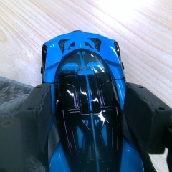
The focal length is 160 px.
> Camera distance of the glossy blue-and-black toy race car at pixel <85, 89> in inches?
3.4
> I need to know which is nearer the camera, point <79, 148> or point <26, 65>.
point <79, 148>
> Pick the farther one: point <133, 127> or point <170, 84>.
point <170, 84>
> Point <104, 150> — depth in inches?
3.0
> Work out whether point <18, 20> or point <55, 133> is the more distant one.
point <18, 20>
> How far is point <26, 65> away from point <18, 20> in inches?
2.7
